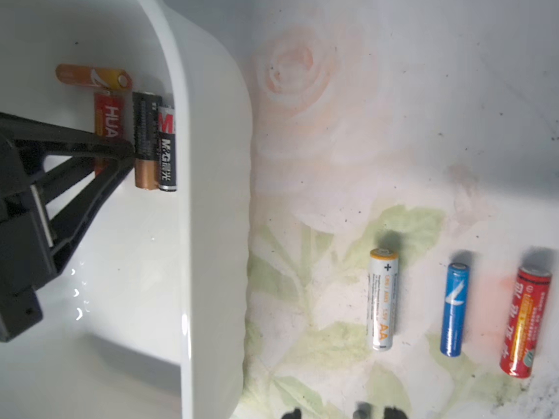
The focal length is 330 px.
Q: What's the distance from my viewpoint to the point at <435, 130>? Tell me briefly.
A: About 14.5 centimetres from the camera.
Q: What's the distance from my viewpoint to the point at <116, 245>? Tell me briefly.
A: About 24.1 centimetres from the camera.
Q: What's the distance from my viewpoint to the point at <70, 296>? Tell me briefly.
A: About 26.3 centimetres from the camera.
